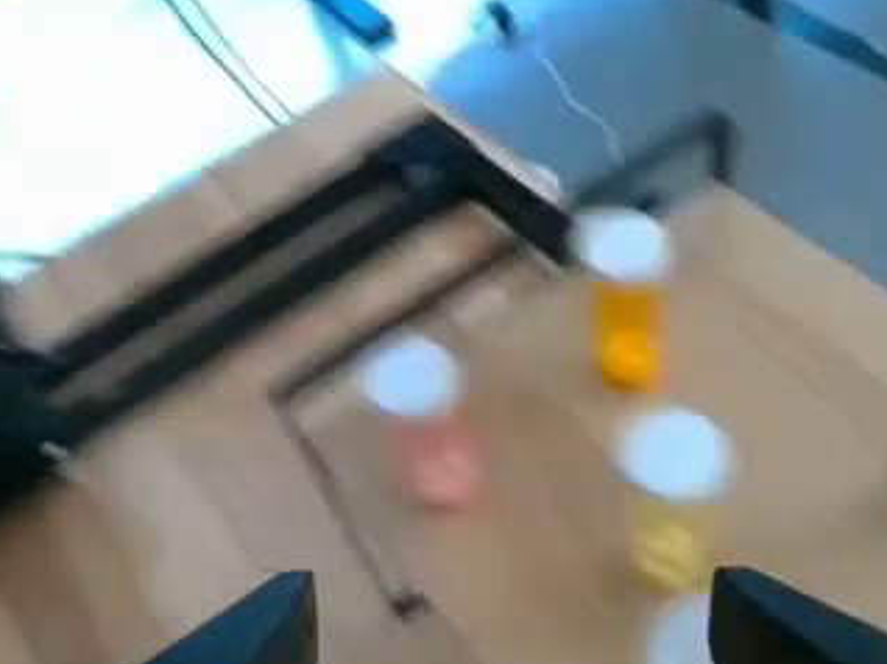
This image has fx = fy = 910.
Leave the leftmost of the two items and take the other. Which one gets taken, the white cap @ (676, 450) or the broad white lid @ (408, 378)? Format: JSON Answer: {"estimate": "the white cap"}
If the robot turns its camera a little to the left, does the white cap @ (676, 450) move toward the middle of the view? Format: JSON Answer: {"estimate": "no"}
